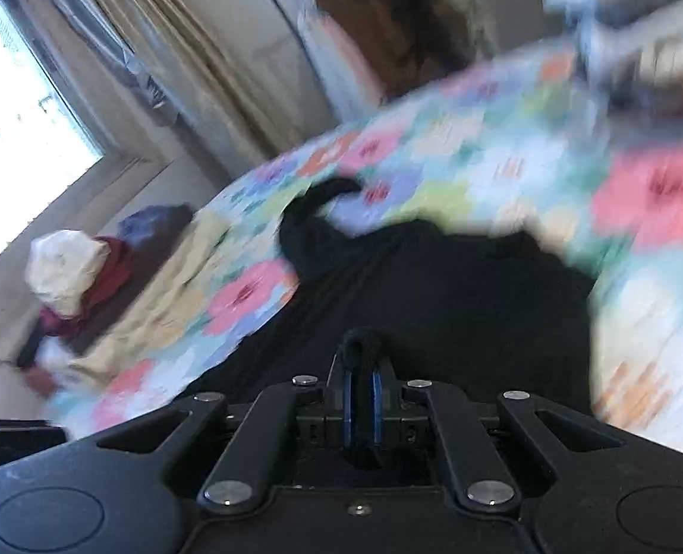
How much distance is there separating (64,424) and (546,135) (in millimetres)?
952

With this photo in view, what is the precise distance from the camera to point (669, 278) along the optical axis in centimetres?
27.0

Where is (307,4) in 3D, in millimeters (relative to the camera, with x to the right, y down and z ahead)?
(-114, -841, 1184)

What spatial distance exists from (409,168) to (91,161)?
4.557ft

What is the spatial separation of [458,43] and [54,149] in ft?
4.925

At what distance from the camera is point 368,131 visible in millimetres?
938

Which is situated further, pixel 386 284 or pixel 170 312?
pixel 170 312

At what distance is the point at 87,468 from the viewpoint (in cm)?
5.7

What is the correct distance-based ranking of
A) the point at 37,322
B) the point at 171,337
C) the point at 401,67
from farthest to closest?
the point at 401,67 > the point at 37,322 > the point at 171,337

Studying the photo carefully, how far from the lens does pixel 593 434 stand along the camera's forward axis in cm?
7.0

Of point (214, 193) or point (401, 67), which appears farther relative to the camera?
point (214, 193)

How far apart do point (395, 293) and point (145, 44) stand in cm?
150.7

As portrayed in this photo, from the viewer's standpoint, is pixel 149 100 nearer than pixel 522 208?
No

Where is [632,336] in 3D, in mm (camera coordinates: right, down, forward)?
(205, 43, 263)

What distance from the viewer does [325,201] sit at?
736 mm

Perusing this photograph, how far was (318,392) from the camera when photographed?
0.102 metres

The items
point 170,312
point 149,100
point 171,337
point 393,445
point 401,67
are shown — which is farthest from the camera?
point 149,100

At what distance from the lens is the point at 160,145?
1630mm

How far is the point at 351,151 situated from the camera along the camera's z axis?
0.888 m

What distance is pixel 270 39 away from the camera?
5.142 feet

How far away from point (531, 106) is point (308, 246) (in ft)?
1.354

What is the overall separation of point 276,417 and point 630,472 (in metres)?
0.064

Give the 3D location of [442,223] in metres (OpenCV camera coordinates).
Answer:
(0.115, -0.061, 0.494)
